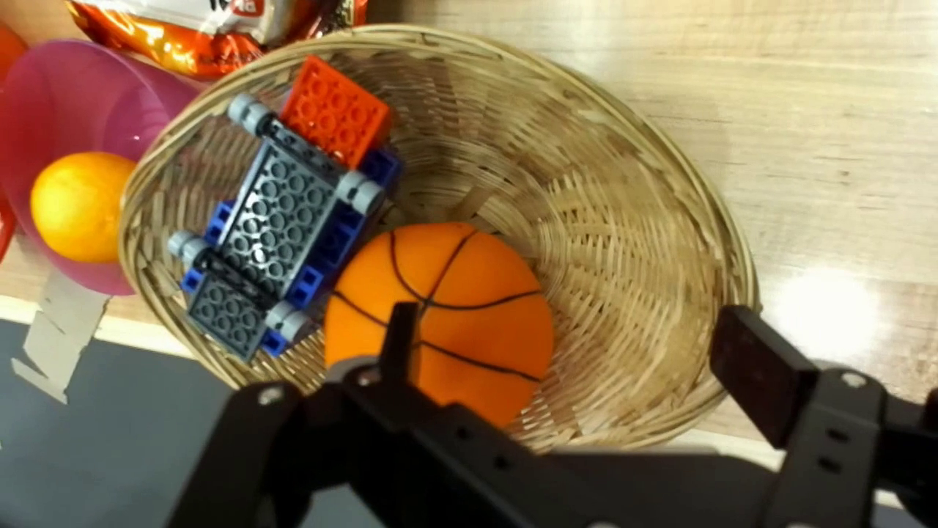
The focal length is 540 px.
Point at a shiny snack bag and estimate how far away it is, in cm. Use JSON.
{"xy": [191, 37], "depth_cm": 22.3}
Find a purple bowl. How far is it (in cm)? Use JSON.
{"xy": [67, 110], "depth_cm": 27.4}
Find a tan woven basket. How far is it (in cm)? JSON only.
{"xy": [645, 184], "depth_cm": 18.3}
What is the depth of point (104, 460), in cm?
185.7
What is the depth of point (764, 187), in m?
0.21
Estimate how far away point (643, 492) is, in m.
0.09
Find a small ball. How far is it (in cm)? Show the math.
Pixel: (476, 293)
Edge pixels: (341, 279), (553, 349)
Size in the image = √((553 - 341)² + (349 - 279)²) = 223 px
Actual size ≈ 7.9 cm
Depth = focal length × actual size / size in the image = 540 × 7.9 / 223 = 19.1 cm
